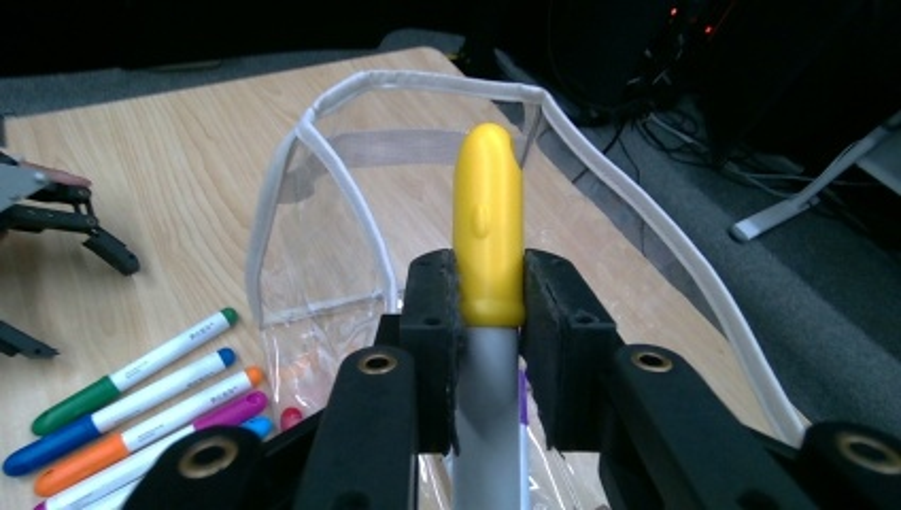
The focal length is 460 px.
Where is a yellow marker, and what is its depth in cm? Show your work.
Pixel: (489, 247)
Endpoints: (453, 225), (521, 225)
Span in pixels = 521 - 453 = 68 px
Real span: about 1.6 cm
Depth = focal length * real span / span in pixels = 460 * 1.6 / 68 = 10.8 cm
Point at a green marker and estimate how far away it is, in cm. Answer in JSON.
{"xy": [113, 383], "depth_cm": 30.8}
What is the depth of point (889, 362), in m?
1.351
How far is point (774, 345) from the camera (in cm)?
130.2
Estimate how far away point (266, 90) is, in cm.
53.4
